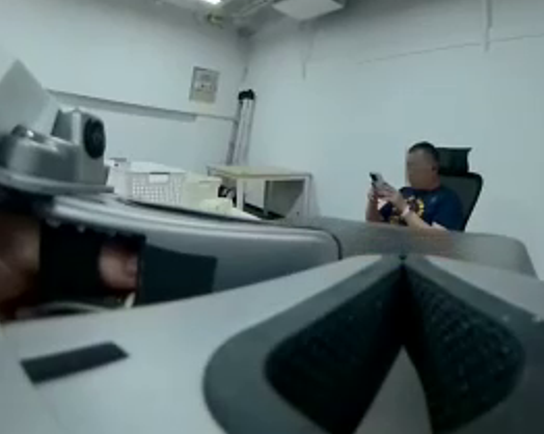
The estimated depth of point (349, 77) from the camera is 3274mm.
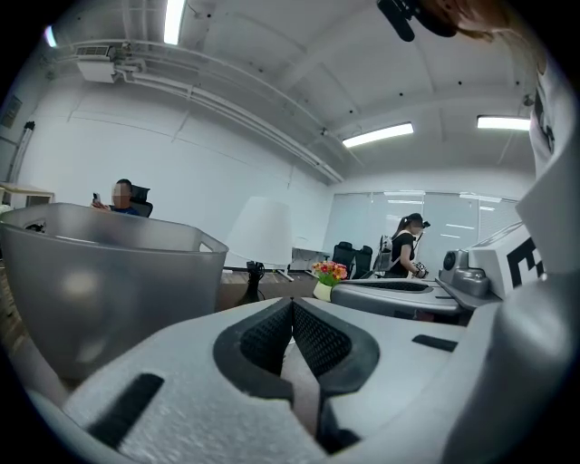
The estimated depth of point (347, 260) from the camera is 2678mm.
